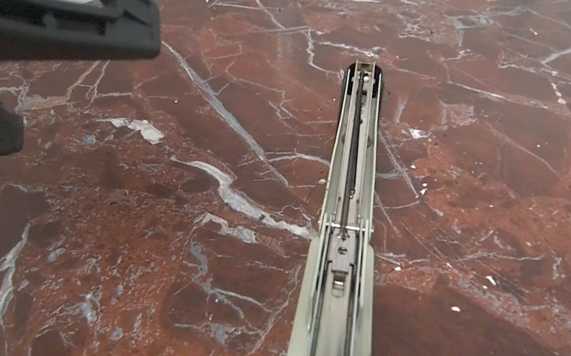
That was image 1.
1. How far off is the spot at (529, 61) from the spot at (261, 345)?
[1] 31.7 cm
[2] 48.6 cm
[1]
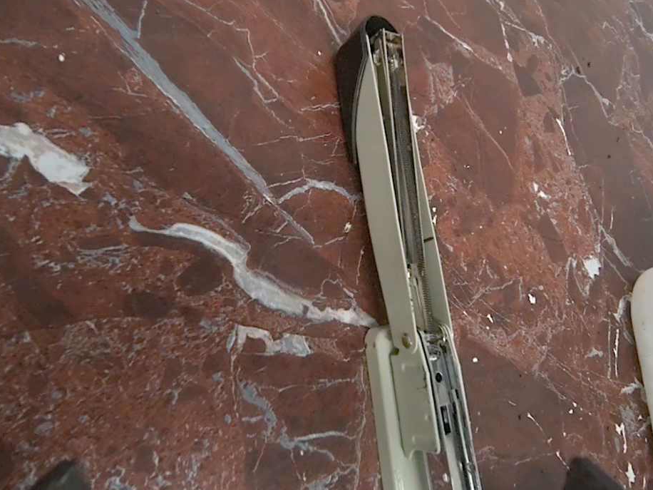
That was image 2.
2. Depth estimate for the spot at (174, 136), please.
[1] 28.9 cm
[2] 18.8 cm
[2]
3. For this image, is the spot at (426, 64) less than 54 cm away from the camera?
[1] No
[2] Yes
[2]
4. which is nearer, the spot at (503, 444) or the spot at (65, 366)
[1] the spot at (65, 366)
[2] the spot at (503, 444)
[1]
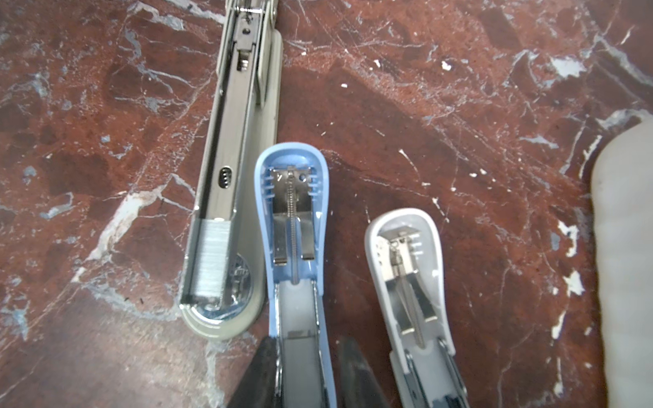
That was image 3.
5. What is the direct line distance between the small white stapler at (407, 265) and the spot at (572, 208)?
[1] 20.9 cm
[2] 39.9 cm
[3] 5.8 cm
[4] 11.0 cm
[4]
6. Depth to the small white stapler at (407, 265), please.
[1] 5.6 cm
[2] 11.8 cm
[2]
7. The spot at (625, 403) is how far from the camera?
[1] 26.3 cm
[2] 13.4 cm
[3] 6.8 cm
[2]
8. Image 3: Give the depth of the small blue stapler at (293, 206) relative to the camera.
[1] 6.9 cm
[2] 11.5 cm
[2]
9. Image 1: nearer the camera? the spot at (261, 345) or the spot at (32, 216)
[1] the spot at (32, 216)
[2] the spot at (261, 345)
[2]
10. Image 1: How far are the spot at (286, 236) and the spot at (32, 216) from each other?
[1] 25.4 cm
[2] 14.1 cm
[2]
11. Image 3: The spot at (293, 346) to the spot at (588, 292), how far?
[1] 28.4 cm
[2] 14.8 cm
[2]
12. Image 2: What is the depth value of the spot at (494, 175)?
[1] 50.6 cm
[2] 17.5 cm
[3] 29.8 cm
[3]
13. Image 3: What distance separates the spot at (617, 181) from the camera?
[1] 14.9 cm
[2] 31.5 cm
[1]
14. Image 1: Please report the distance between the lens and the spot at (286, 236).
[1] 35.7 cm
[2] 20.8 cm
[2]
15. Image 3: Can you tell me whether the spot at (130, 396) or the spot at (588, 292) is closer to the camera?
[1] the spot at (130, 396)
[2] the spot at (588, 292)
[1]
